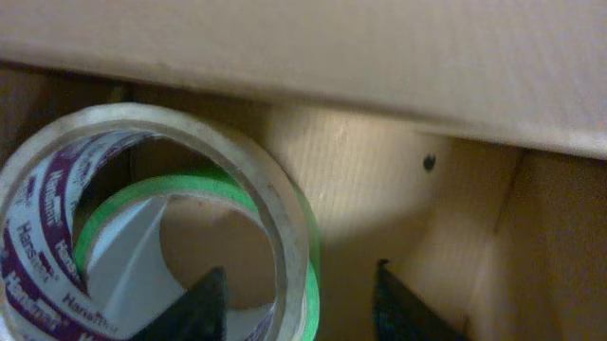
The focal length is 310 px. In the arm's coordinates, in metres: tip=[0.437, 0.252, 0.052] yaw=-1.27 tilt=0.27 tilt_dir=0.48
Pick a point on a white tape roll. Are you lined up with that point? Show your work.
White tape roll: at (49, 309)
Where the gripper would land: (306, 221)
Gap right in the image ≈ -0.088 m
Gap up in the image ≈ -0.017 m
Image right, in the arm's axes = (cos(yaw), sin(yaw)) = (cos(-1.27), sin(-1.27)) = (0.296, -0.955)
Image up, in the arm's axes = (-sin(yaw), cos(yaw)) = (0.955, 0.296)
Move = gap right · image right + gap up · image up = -0.088 · (0.296, -0.955) + (-0.017) · (0.955, 0.296) = (-0.042, 0.079) m
New position = tip + move = (0.437, 0.252) + (-0.042, 0.079) = (0.395, 0.331) m
Distance to move = √((-0.042)² + 0.079²) = 0.089 m
Lined up (within 0.02 m)? 0.089 ≥ 0.02, so no
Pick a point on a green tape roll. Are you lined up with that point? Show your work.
Green tape roll: at (210, 181)
Where the gripper would land: (306, 221)
Gap right in the image ≈ -0.033 m
Gap up in the image ≈ 0.027 m
Image right, in the arm's axes = (cos(yaw), sin(yaw)) = (cos(-1.27), sin(-1.27)) = (0.296, -0.955)
Image up, in the arm's axes = (-sin(yaw), cos(yaw)) = (0.955, 0.296)
Move = gap right · image right + gap up · image up = -0.033 · (0.296, -0.955) + 0.027 · (0.955, 0.296) = (0.016, 0.040) m
New position = tip + move = (0.437, 0.252) + (0.016, 0.040) = (0.453, 0.292) m
Distance to move = √(0.016² + 0.040²) = 0.043 m
Lined up (within 0.02 m)? 0.043 ≥ 0.02, so no
